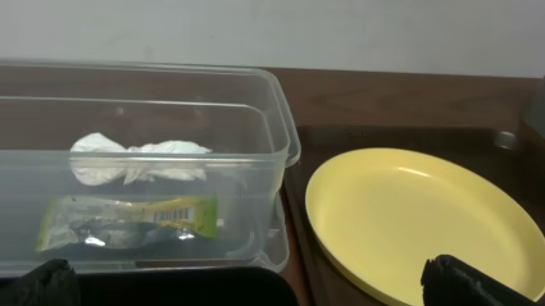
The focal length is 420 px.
Side of the pale-yellow plate seen at (403, 209) with respect to the end effector: left or right? Right
How far in the gripper's pointing direction does the pale-yellow plate seen at (403, 209) lie beyond the fingertips in centimeters? 22.4cm
